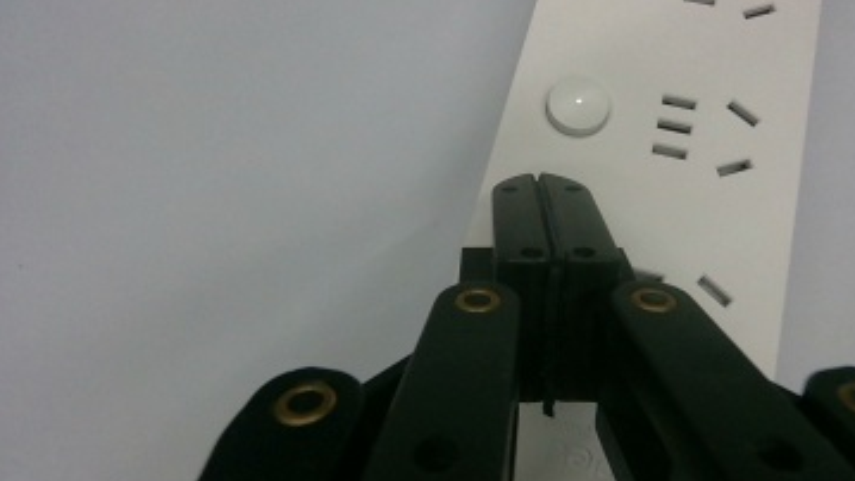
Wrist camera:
Considering only horizontal position, should the round white button be moved right or left to be centred in the frame? Answer: left
Check this for me: is the round white button narrower than 30 mm? Answer: Yes
In camera terms, the target is the power strip @ (675, 113): what left/right, up/down and forward/back move should the round white button @ (579, 105) make to get there? Give it in mm. Answer: right: 22, then down: 2, then back: 0
